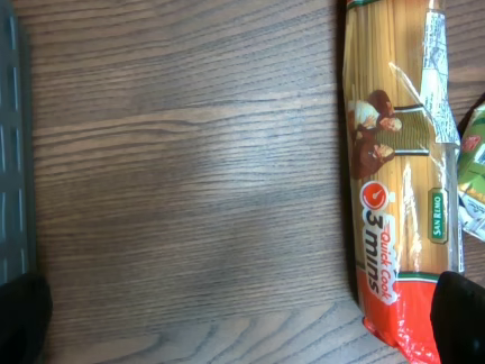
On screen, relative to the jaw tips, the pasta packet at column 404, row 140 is higher.
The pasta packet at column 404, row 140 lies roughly 17.1 centimetres from the fingertips.
